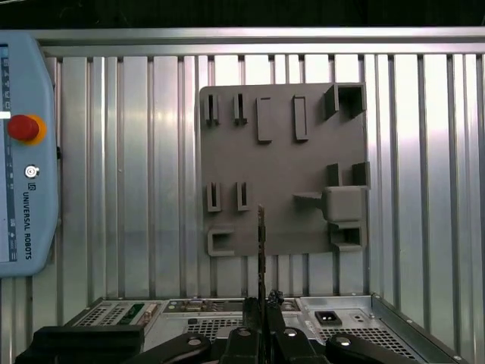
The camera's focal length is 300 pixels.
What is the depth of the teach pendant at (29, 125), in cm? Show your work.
True size ≈ 28.7 cm
Edge pixels: (29, 34), (29, 275)
Apparent size = 275 - 34 = 241 px
Depth = focal length * true size / apparent size = 300 * 28.7 / 241 = 35.7 cm
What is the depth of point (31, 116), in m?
0.351
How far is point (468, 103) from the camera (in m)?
0.393
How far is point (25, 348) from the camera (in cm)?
37.6
